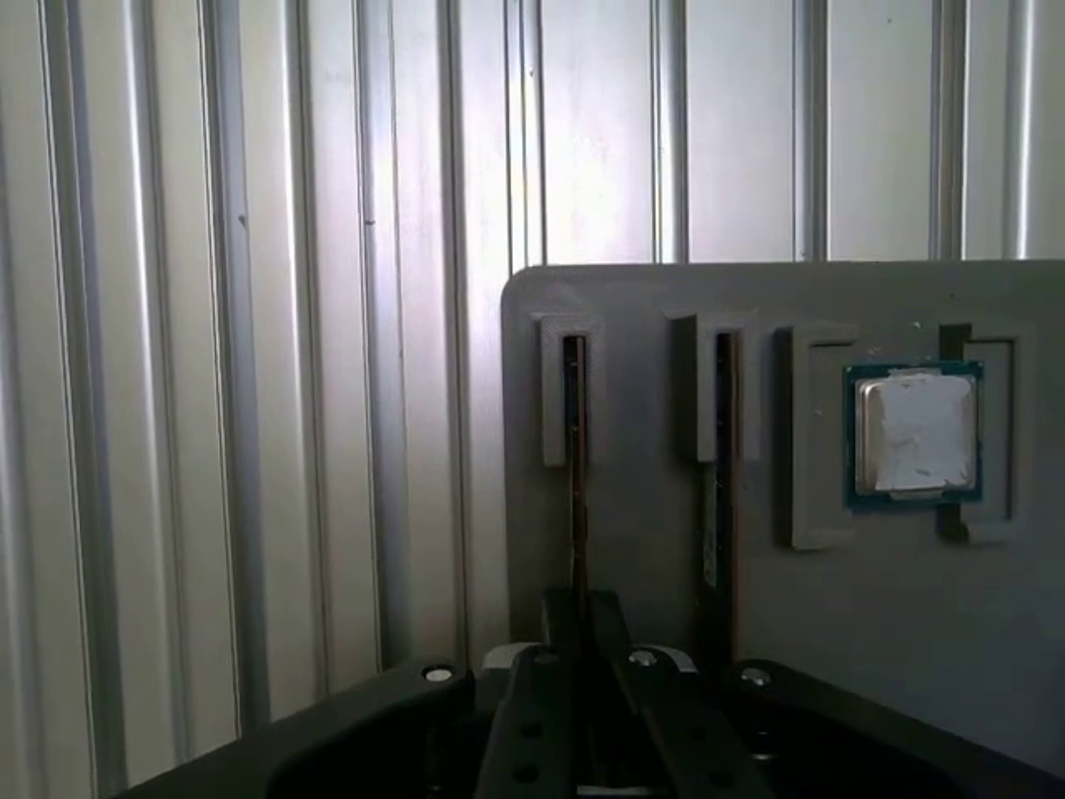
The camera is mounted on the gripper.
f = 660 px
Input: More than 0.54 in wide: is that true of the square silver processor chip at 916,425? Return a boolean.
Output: true
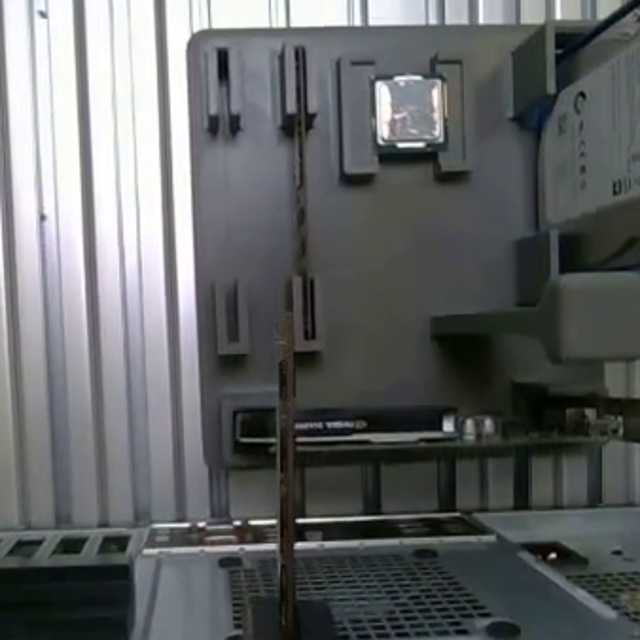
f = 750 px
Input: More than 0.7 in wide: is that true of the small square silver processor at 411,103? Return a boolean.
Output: true
